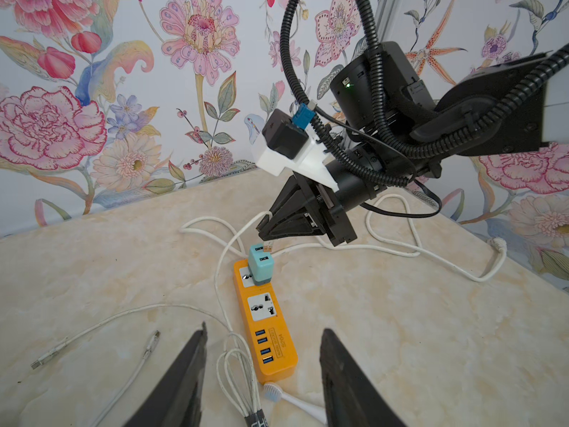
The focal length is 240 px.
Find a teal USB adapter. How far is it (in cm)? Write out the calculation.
Pixel: (260, 267)
Opposite edges: (255, 245), (267, 283)
Span in the image = √((267 - 255)² + (283 - 245)²) = 40 px
Physical span ≈ 5.5 cm
Distance = focal length × physical span / span in the image = 240 × 5.5 / 40 = 33.0 cm
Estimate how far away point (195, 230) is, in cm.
46.6
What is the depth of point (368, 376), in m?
0.310
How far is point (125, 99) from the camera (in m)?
0.433
